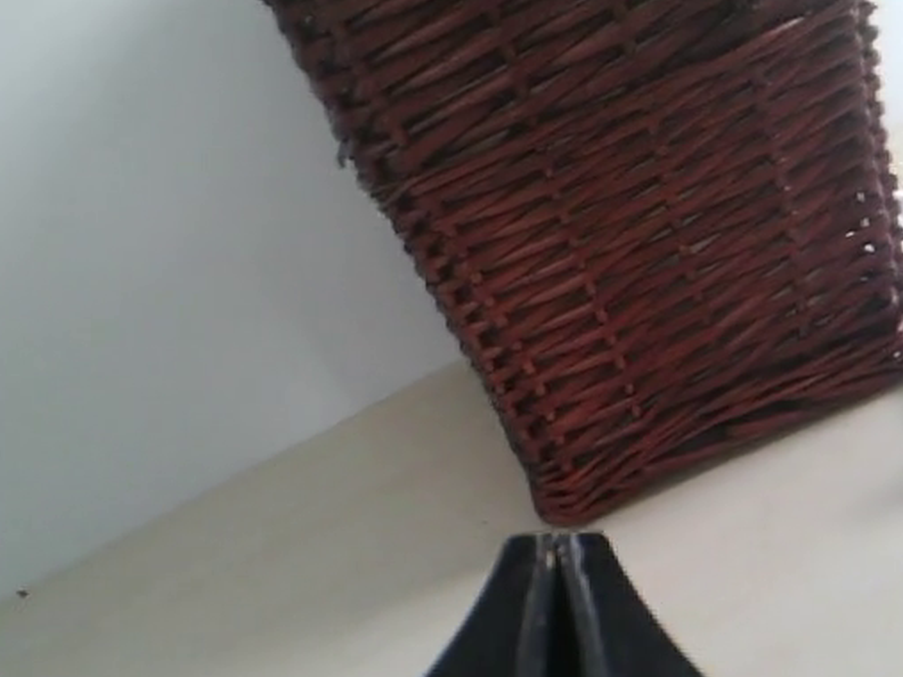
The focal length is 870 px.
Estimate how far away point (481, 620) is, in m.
0.09
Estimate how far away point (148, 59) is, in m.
0.56
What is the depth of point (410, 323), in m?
0.69
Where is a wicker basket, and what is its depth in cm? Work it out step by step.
Pixel: (631, 180)
Edge pixels: (411, 254), (873, 48)
Apparent size = sqrt((873 - 411)^2 + (254 - 48)^2) = 506 px
True size ≈ 22.1 cm
Depth = focal length * true size / apparent size = 870 * 22.1 / 506 = 38.0 cm
